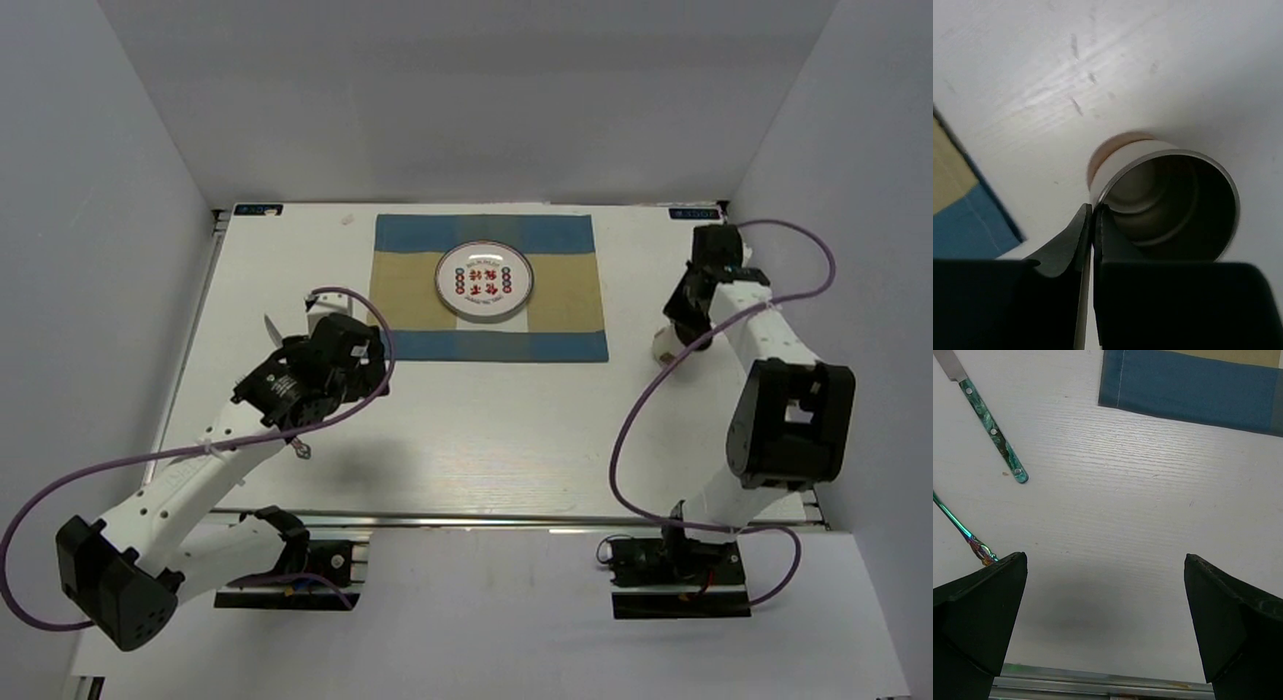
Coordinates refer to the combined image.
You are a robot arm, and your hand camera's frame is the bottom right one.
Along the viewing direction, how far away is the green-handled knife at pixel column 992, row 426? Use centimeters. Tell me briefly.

The green-handled knife at pixel column 992, row 426 sits 29.4 centimeters from the camera.

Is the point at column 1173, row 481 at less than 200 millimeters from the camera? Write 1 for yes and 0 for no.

0

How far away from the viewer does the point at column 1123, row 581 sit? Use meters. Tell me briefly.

The range from the camera to the point at column 1123, row 581 is 0.314 meters.

